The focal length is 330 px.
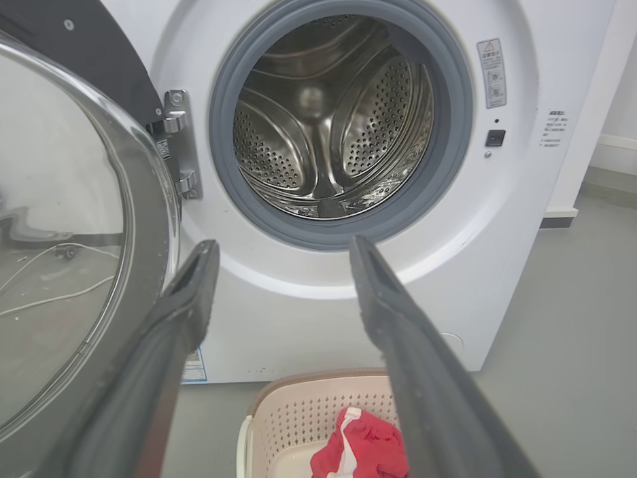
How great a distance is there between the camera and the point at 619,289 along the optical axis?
956 mm

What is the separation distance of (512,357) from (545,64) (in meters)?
0.608

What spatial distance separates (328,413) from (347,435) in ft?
0.238

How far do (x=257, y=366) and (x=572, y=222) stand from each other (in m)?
1.279

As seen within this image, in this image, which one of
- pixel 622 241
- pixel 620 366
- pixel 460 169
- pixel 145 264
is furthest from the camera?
pixel 622 241

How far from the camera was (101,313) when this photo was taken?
12.24 inches

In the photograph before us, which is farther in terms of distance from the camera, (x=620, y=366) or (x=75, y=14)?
(x=620, y=366)

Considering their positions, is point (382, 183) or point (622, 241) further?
point (622, 241)

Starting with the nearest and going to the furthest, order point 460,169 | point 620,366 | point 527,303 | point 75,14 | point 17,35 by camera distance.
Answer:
point 17,35 → point 75,14 → point 460,169 → point 620,366 → point 527,303

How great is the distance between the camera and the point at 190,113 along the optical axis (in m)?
0.398

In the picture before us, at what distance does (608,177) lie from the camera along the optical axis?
1567mm

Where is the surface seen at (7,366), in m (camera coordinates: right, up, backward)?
(-0.248, -0.103, -0.243)

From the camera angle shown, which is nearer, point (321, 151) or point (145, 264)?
point (145, 264)

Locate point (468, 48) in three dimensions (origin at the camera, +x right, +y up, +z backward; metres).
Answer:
(0.178, 0.227, -0.398)

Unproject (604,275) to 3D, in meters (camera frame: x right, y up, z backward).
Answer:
(0.831, -0.105, -1.013)

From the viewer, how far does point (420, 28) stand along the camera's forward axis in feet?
1.247

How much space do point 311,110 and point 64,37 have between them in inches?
23.28

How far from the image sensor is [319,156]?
2.613 feet

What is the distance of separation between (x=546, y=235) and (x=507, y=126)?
3.061ft

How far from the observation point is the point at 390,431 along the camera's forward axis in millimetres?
530

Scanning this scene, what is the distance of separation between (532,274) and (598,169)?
3.403 feet

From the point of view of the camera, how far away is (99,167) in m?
0.265

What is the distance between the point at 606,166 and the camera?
5.391 feet
